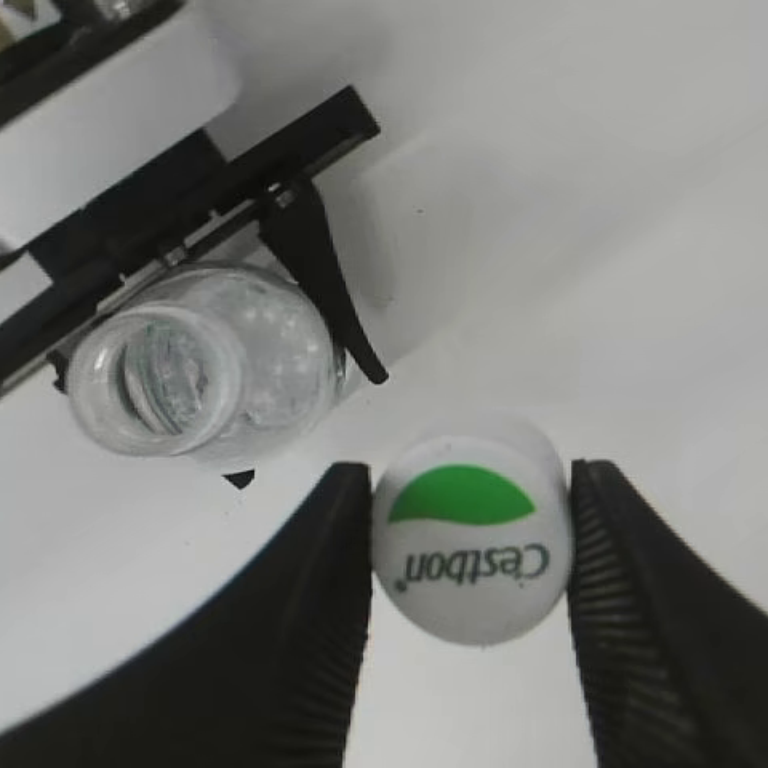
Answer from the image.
The width across the cap works out to 2.7 cm.
The image puts the cap at a depth of 10.4 cm.
